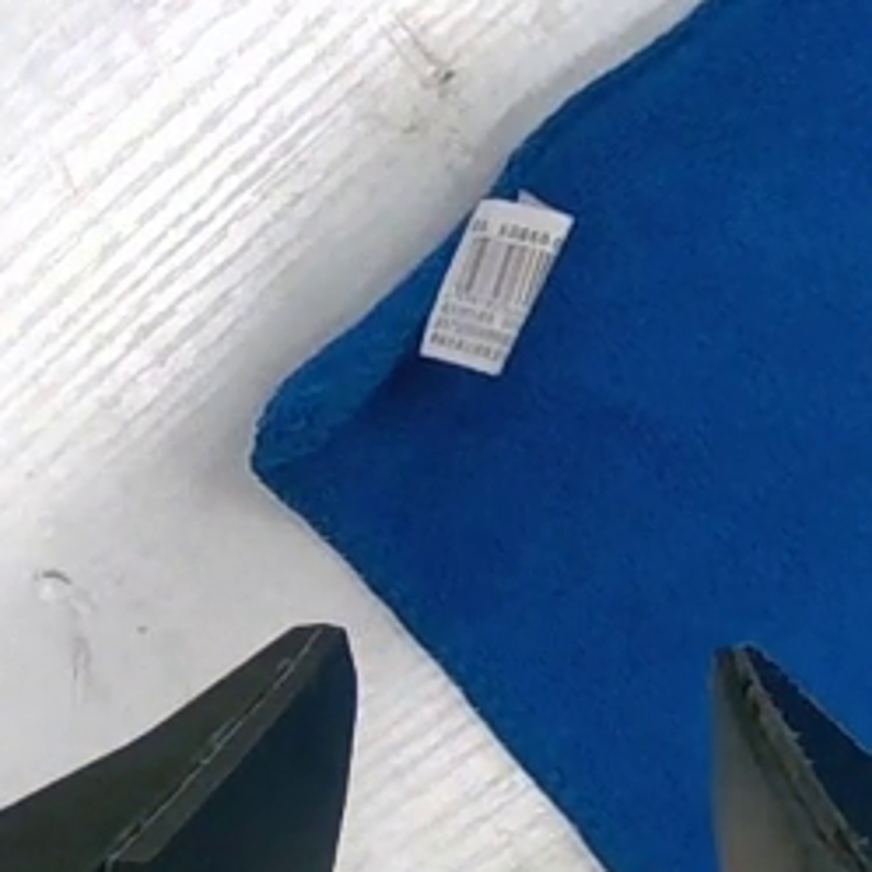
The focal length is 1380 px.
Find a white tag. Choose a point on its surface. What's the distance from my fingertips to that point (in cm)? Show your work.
Where the fingertips would meet: pixel (524, 671), depth ≈ 14.9 cm
White tag: pixel (509, 288), depth ≈ 20.4 cm
Forward = object depth - fingertip depth = 20.4 - 14.9 = 5.5 cm
Right of the fingertips ≈ -0.4 cm
Down from the fingertips ≈ -5.0 cm
Distance = √(forward² + right² + down²) = √(5.5² + (-0.4)² + (-5.0)²) = 7.4 cm
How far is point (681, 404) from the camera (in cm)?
21.6
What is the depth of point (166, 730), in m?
0.112
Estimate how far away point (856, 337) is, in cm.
21.6
